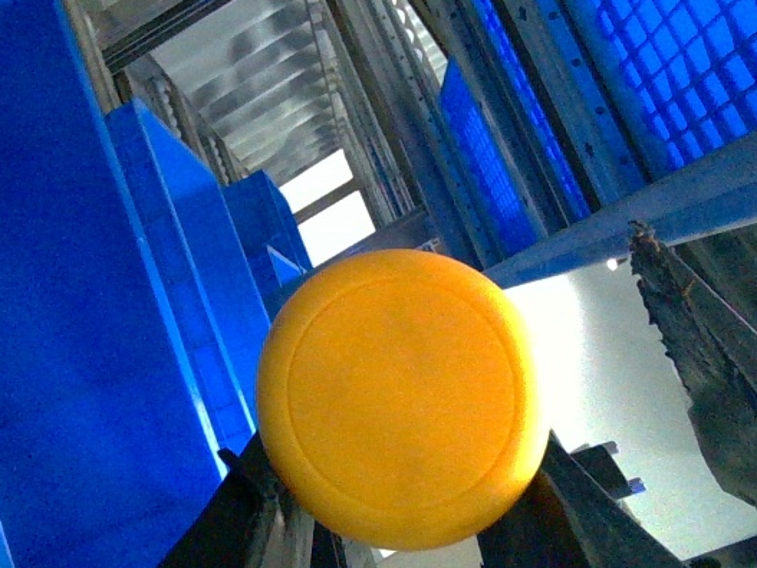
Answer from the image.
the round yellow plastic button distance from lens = 0.069 m.
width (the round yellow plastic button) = 0.034 m.
